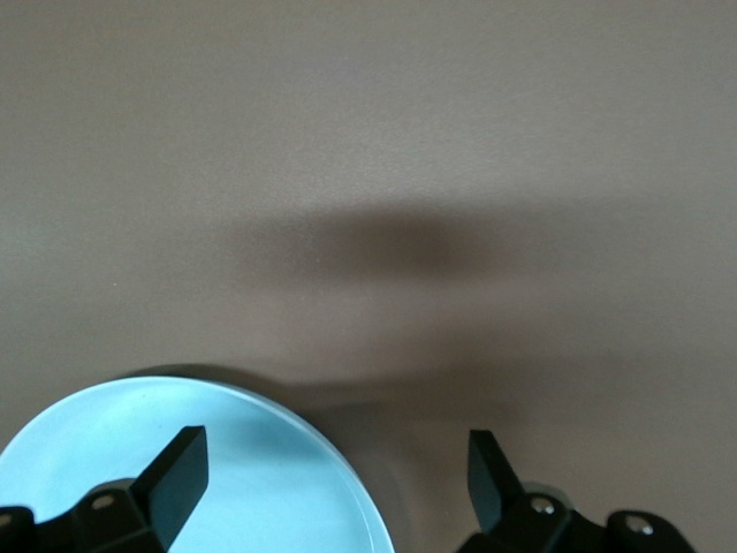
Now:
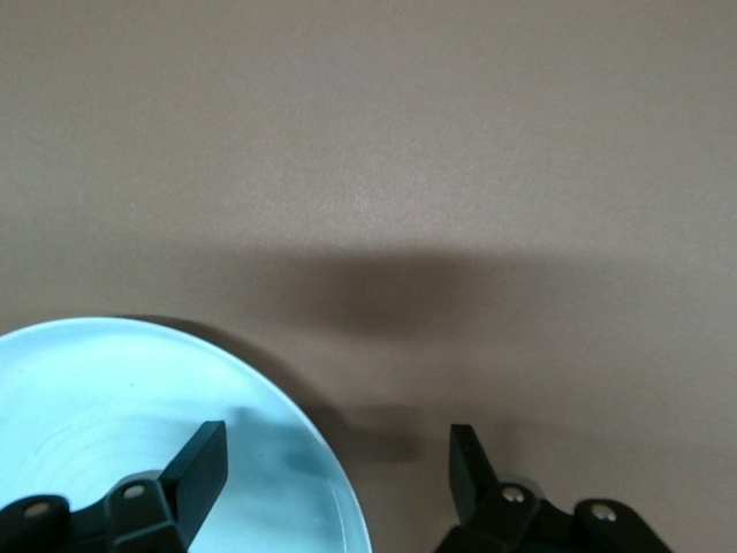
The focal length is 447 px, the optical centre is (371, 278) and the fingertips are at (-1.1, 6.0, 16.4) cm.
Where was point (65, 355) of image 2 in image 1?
[92, 424]
